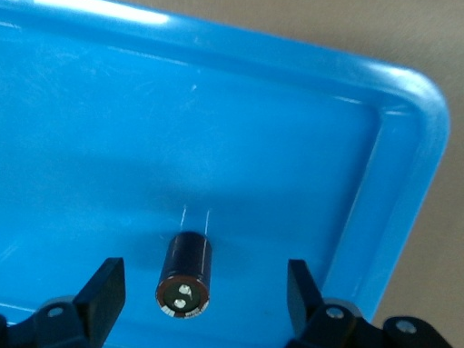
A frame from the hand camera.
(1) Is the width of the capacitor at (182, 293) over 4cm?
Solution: No.
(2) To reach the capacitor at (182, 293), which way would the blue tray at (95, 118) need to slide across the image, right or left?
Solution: Right.
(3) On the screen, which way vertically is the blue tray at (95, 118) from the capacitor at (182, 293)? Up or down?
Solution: Up.
